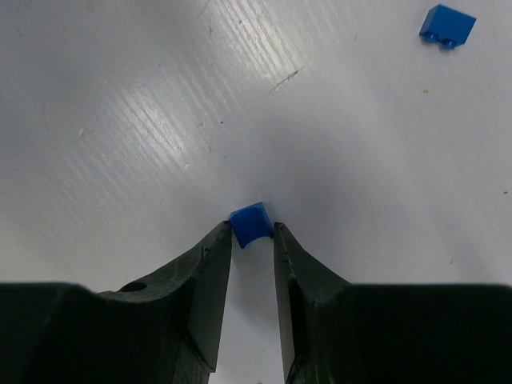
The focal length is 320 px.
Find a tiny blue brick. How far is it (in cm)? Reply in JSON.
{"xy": [250, 225], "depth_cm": 14.3}
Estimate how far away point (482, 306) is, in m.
0.033
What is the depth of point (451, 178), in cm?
13.9
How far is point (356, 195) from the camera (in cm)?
14.3
